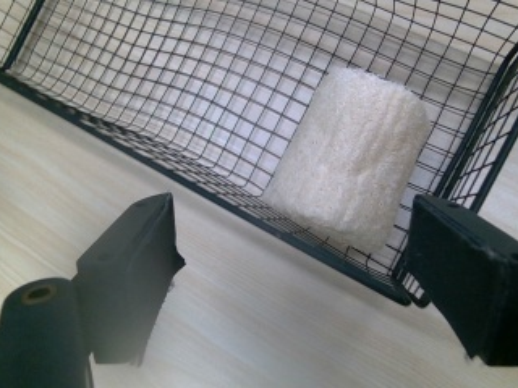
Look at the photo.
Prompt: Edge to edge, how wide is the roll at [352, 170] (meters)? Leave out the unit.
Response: 0.058

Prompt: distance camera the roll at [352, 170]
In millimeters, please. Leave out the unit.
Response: 156

